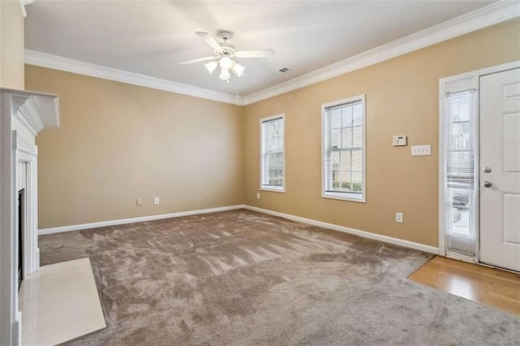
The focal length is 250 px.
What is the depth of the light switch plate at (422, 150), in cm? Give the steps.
Opposite edges: (410, 150), (431, 150)
Actual span ≈ 26.3 cm
Apparent span = 431 - 410 = 21 px
Depth = focal length · actual span / apparent span = 250 · 26.3 / 21 = 313.1 cm
